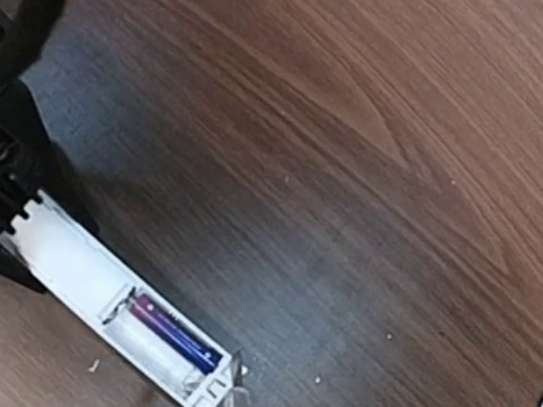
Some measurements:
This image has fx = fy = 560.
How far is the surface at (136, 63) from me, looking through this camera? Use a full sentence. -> By my estimate, the surface at (136, 63) is 0.280 m from the camera.
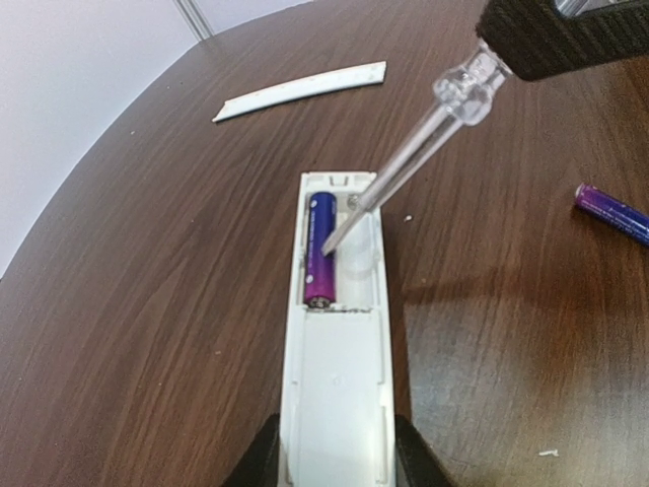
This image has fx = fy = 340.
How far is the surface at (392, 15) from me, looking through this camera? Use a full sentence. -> By my estimate, the surface at (392, 15) is 0.293 m from the camera.
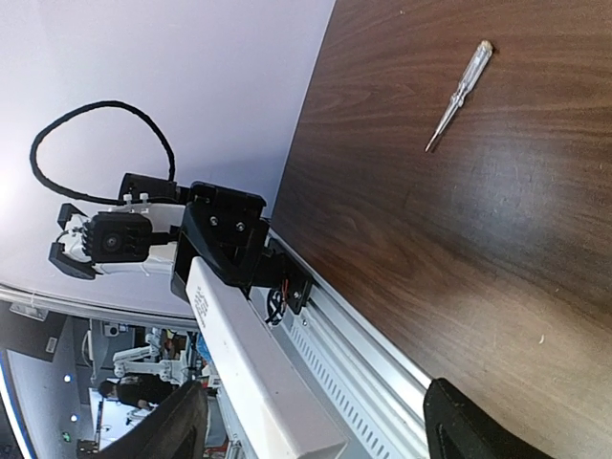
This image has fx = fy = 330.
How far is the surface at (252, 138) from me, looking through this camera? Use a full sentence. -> By my estimate, the surface at (252, 138) is 0.675 m from the camera.
